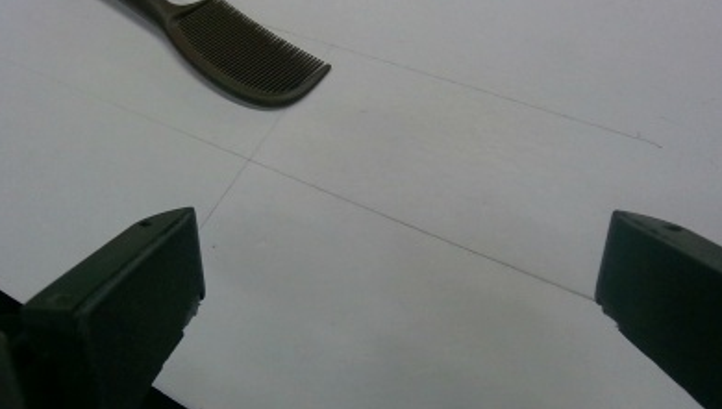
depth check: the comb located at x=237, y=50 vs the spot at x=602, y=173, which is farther The comb located at x=237, y=50 is farther.
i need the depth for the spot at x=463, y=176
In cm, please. Depth: 20.1 centimetres.
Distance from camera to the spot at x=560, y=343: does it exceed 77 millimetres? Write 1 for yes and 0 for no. 1
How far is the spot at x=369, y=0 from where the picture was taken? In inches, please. The depth is 10.5 inches.
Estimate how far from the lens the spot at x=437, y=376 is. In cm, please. I'd estimate 16.0 centimetres.
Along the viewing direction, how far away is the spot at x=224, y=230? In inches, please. Somewhere near 7.7 inches.
